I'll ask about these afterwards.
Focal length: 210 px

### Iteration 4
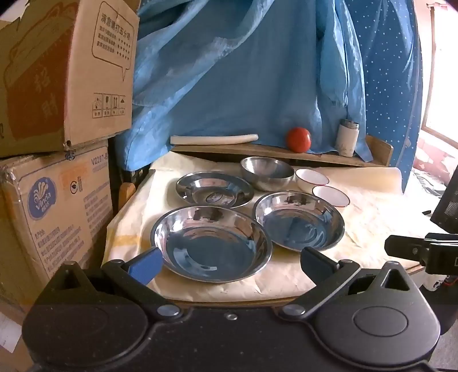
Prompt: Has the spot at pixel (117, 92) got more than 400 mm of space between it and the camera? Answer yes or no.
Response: No.

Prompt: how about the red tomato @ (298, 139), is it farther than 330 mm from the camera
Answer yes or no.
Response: Yes.

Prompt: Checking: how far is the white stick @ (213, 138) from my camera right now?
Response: Approx. 520 mm.

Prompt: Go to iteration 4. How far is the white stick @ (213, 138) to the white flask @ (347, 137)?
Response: Approx. 394 mm.

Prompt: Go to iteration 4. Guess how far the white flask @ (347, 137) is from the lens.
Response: Approx. 555 mm.


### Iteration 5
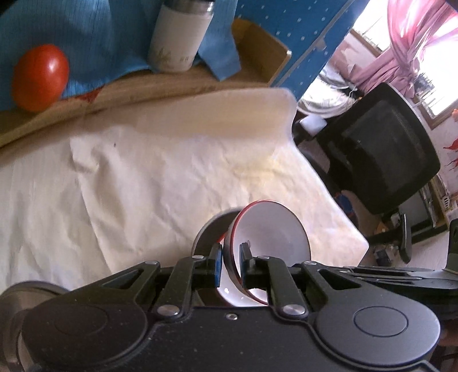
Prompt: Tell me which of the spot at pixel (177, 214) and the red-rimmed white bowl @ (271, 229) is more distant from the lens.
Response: The spot at pixel (177, 214).

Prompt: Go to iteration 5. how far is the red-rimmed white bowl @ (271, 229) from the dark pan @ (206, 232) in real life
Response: Approx. 57 mm.

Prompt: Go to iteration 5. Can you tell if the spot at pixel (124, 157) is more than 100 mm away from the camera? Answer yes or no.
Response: Yes.


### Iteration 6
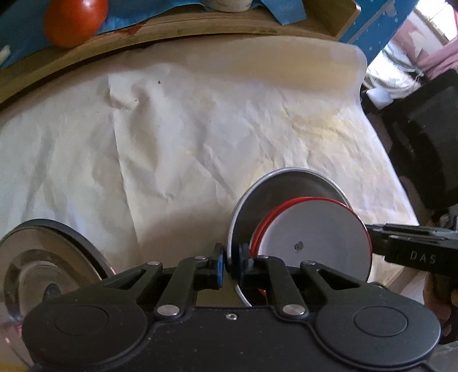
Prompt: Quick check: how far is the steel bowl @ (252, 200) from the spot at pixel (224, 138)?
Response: Approx. 92 mm.

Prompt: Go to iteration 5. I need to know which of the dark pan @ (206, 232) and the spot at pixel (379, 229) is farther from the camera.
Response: The spot at pixel (379, 229).

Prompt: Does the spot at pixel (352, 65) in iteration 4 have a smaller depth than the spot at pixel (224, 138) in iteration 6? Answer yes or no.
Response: No.


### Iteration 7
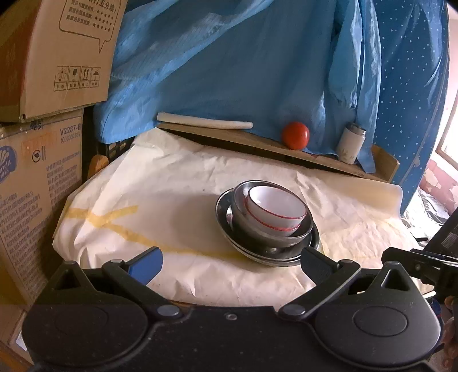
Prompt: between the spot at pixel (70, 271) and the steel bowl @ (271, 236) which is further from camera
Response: The steel bowl @ (271, 236).

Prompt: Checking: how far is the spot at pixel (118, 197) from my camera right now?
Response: Approx. 307 mm.

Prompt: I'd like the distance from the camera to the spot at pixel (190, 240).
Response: Approx. 294 mm.

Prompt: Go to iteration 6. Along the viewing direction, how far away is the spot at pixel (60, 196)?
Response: Approx. 159 mm.

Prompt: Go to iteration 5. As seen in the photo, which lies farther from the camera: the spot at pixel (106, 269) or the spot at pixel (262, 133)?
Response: The spot at pixel (262, 133).

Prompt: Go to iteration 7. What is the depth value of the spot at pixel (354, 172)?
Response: Approx. 518 mm.

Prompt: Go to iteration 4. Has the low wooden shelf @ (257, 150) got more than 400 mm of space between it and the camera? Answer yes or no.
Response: Yes.

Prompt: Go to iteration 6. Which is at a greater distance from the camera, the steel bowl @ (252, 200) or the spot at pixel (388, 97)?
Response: The spot at pixel (388, 97).

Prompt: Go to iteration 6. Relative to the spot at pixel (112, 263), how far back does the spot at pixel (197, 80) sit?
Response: Approx. 65 mm.

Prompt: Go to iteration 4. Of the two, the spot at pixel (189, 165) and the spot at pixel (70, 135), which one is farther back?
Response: The spot at pixel (189, 165).

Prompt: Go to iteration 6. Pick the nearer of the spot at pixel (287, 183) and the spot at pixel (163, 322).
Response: The spot at pixel (163, 322).

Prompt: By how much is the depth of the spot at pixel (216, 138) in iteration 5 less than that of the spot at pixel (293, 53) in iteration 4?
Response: 141 mm.

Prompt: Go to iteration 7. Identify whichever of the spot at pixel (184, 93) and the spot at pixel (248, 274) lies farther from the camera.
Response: The spot at pixel (184, 93).

